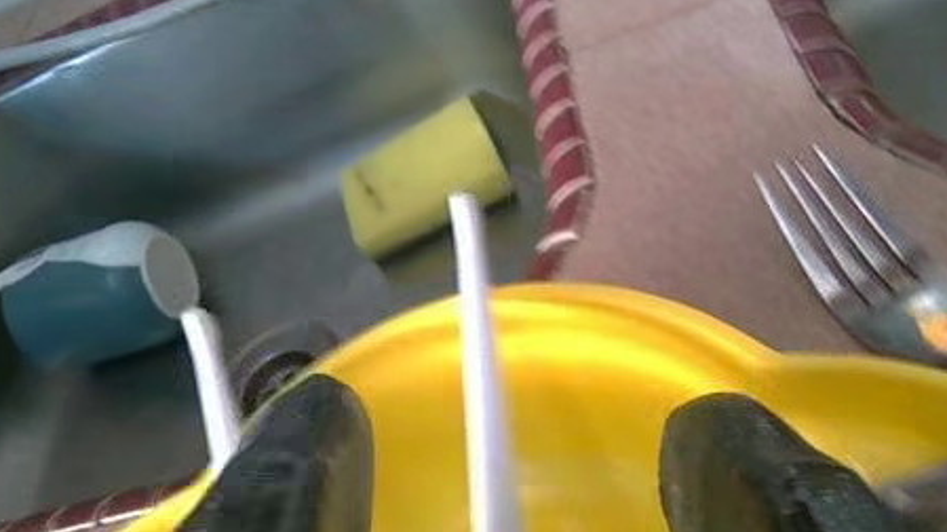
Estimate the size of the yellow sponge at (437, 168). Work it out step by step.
Physical size: about 9.4 cm
Opposite edges: (346, 213), (492, 142)
Size in pixels = sqrt((492 - 346)^2 + (213 - 142)^2) = 162 px
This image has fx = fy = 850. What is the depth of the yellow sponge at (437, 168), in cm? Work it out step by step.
Distance from the camera = focal length * physical size / size in pixels = 850 * 9.4 / 162 = 49.3 cm
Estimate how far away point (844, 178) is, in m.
0.202
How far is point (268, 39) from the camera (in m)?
0.466
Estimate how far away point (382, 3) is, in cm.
44.9
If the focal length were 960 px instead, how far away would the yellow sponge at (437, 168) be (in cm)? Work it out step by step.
Distance from the camera = focal length * physical size / size in pixels = 960 * 9.4 / 162 = 55.7 cm
